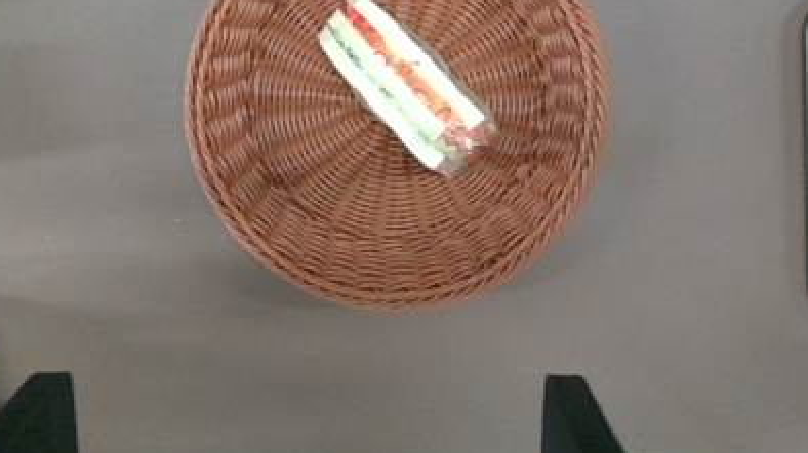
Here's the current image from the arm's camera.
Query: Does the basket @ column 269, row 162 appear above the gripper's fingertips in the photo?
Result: yes
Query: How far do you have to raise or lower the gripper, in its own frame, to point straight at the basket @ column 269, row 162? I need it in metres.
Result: down: 0.045 metres
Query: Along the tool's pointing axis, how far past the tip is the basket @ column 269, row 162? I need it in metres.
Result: approx. 0.440 metres
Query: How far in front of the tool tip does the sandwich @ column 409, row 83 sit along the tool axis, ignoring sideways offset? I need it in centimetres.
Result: approx. 35.1 centimetres
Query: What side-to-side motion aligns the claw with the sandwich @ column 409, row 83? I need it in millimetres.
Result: right: 36 millimetres
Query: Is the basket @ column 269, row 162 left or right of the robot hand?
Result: left
